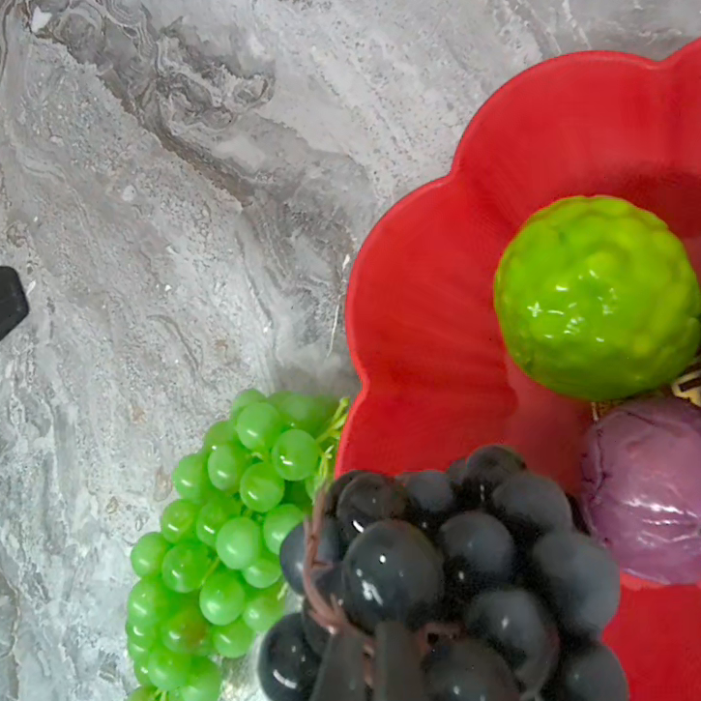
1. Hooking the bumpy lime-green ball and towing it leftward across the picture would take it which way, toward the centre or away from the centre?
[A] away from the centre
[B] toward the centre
B
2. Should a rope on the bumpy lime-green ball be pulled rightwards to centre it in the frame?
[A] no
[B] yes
A
